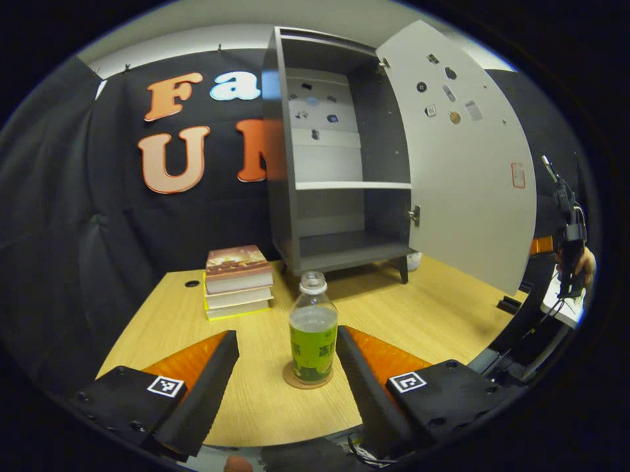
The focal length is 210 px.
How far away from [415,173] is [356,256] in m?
0.300

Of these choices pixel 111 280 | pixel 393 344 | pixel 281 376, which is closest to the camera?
pixel 281 376

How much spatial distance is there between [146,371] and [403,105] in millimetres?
739

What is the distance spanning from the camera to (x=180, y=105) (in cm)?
60.2

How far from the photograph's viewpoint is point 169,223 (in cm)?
72.8

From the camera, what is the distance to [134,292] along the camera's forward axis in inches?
26.34

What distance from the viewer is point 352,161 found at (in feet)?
2.529

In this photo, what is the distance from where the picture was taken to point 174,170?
0.678m

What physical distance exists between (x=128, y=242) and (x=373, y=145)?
1156mm

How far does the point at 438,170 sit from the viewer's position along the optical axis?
0.417 metres

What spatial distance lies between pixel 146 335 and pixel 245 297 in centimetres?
27.3

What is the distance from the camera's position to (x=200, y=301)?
1.640 feet

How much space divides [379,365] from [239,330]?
38.9 cm

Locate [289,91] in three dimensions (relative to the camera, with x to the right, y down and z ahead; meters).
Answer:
(-0.069, -0.637, 0.628)

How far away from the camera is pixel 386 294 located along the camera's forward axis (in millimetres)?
530

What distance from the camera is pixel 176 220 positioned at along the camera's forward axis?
733mm

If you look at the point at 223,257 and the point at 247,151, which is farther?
the point at 247,151

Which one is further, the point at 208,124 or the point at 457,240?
the point at 208,124

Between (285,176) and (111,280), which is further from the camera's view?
(111,280)

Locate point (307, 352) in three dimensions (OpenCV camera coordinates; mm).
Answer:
(-4, 164, 224)

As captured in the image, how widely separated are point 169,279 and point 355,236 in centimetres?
68.7

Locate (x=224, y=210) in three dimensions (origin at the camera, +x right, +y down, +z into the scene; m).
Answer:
(-0.364, -0.123, 0.792)

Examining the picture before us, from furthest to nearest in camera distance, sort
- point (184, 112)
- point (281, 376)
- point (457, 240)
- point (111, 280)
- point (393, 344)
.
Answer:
point (184, 112), point (111, 280), point (457, 240), point (393, 344), point (281, 376)
